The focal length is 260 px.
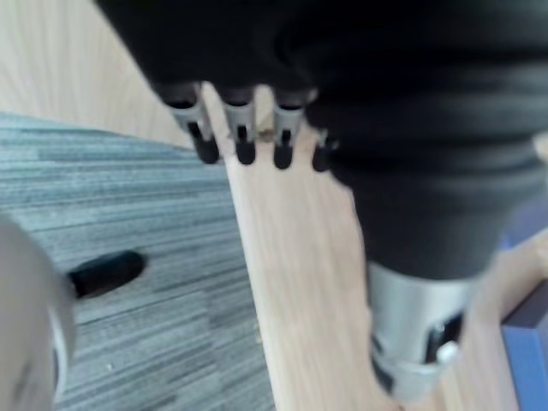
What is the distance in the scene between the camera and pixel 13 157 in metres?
0.46

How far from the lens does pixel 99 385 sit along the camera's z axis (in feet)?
1.52

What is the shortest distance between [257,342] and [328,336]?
0.18 metres

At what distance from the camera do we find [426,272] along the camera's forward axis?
0.05 meters

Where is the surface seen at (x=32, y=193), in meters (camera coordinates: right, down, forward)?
(-0.451, -0.033, 0.468)

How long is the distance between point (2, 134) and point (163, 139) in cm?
27.2

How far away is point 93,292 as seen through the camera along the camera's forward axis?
45.8 cm

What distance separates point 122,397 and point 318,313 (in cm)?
43.4

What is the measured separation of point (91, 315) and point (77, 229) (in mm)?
163

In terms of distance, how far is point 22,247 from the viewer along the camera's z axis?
199mm

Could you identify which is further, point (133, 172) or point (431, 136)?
point (133, 172)

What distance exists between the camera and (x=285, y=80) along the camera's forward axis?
0.06 m

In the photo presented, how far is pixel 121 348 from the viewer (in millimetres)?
490

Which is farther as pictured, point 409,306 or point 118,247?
point 118,247

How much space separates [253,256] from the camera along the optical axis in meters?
0.61

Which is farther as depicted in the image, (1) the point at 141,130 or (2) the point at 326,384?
(2) the point at 326,384

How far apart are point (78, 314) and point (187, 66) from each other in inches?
22.62

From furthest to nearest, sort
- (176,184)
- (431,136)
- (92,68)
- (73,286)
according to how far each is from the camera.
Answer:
(176,184) > (73,286) > (92,68) > (431,136)

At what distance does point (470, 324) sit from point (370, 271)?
34.2 centimetres

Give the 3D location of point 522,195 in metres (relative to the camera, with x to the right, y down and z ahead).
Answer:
(0.039, -0.003, 0.042)

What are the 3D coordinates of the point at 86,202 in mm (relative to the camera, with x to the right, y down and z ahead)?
(-381, -18, 508)

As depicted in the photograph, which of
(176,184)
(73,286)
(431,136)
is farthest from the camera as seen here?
(176,184)

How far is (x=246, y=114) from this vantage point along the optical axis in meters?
0.12
